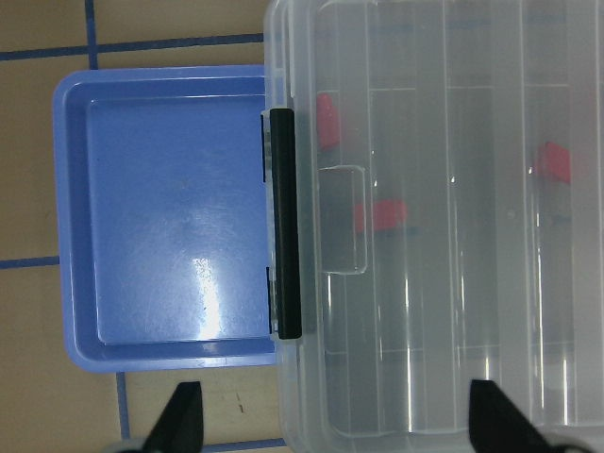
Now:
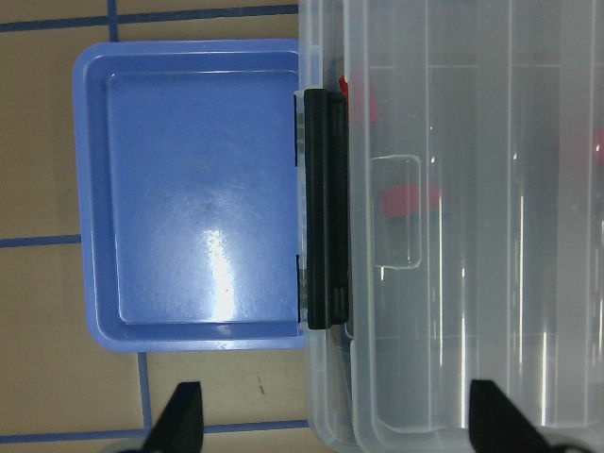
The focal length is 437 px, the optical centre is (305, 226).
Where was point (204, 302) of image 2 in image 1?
[182, 320]
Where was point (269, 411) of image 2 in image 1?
[249, 429]
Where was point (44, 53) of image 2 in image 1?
[26, 81]
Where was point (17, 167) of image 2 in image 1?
out of view
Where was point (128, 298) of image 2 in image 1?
[107, 319]
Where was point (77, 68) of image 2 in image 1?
[57, 95]
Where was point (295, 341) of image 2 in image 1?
[273, 356]
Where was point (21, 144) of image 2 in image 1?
[1, 169]
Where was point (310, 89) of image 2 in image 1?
[275, 108]
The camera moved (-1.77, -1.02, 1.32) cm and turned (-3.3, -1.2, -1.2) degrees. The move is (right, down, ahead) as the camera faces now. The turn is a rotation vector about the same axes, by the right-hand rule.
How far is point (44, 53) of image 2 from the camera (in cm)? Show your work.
In image 1: (26, 81)
Lens distortion: small
Without the rotation = (26, 81) rotated by (3.3, 1.2, 1.2) degrees = (36, 49)
Parallax in x = 36 - 44 = -8 px, too small to triangulate
Depth by eye ≈ 48.2 cm
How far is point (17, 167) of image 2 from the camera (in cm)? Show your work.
In image 1: out of view, so can't triangulate
Depth by eye ≈ 49.1 cm
